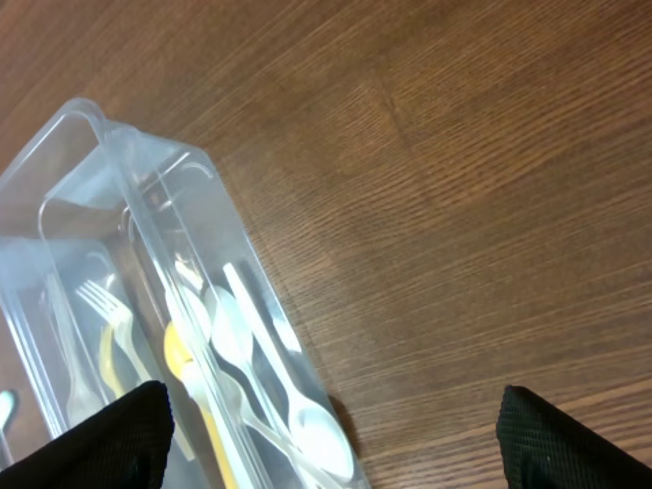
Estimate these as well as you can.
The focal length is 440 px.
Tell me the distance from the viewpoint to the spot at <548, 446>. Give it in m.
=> 0.073 m
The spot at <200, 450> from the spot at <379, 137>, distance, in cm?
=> 27.1 cm
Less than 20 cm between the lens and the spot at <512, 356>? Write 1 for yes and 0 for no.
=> 0
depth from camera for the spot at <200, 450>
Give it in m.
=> 0.344 m
